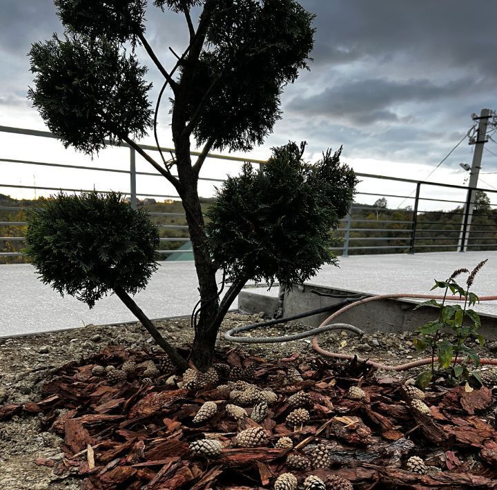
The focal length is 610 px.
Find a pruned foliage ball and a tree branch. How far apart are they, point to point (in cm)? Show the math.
Pruned foliage ball: pixel (279, 217), depth ≈ 138.3 cm
Tree branch: pixel (151, 328), depth ≈ 157.1 cm
Offset across the image ≈ 42.9 cm
Depth offset = 157.1 - 138.3 = 18.8 cm
Distance = √(offset across the image² + depth offset²) = √(42.9² + 18.8²) = 46.8 cm
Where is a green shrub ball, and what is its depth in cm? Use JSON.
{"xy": [92, 244], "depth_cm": 149.6}
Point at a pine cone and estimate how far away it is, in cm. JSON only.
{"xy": [206, 447], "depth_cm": 118.2}
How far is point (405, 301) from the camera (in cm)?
202.0
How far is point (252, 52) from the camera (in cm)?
151.7
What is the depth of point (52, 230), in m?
1.505
